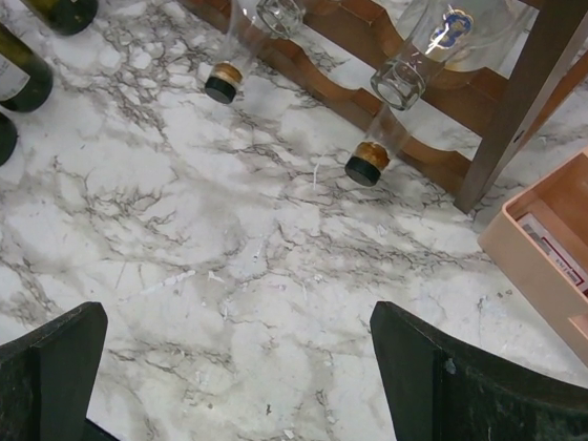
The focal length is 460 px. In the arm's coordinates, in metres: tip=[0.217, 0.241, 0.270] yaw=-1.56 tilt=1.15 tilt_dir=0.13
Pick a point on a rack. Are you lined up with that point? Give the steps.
Rack: pixel (502, 107)
Where the gripper would land if lowered straight down: (332, 352)
Offset right in the image: about 0.112 m
Offset up in the image: about 0.111 m
Image right, in the arm's axes = (cos(yaw), sin(yaw)) = (cos(-1.56), sin(-1.56)) = (0.011, -1.000)
Image up, in the arm's axes = (-sin(yaw), cos(yaw)) = (1.000, 0.011)
Move = offset right * image right + offset up * image up = 0.112 * (0.011, -1.000) + 0.111 * (1.000, 0.011) = (0.112, -0.111) m
New position = tip + move = (0.217, 0.241) + (0.112, -0.111) = (0.329, 0.130) m
Length of the move = sqrt(0.112^2 + (-0.111)^2) = 0.158 m
Lined up (within 0.02 m)? 0.158 >= 0.02, so no
